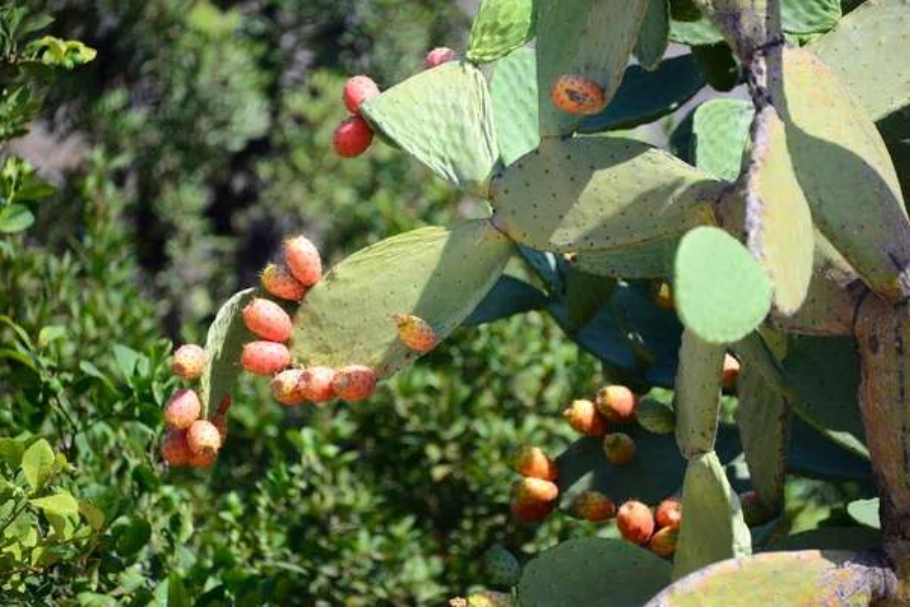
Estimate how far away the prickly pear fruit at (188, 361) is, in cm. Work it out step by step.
Edge pixels: (189, 343), (188, 379)
Actual span ≈ 4.7 cm
Apparent span = sqrt((189 - 188)^2 + (379 - 343)^2) = 36 px
Focal length ≈ 2100 px
Depth = focal length * actual span / apparent span = 2100 * 4.7 / 36 = 274.2 cm
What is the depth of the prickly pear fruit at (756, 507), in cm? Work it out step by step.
Edge pixels: (741, 494), (763, 524)
Actual span ≈ 5.3 cm
Apparent span = sqrt((763 - 741)^2 + (524 - 494)^2) = 37 px
Depth = focal length * actual span / apparent span = 2100 * 5.3 / 37 = 300.8 cm
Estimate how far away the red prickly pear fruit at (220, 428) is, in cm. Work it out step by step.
Edge pixels: (214, 416), (225, 440)
Actual span ≈ 3.6 cm
Apparent span = sqrt((225 - 214)^2 + (440 - 416)^2) = 26 px
Depth = focal length * actual span / apparent span = 2100 * 3.6 / 26 = 290.8 cm
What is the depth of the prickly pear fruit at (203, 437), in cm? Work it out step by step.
Edge pixels: (186, 437), (221, 437)
Actual span ≈ 4.7 cm
Apparent span = 221 - 186 = 35 px
Depth = focal length * actual span / apparent span = 2100 * 4.7 / 35 = 282.0 cm
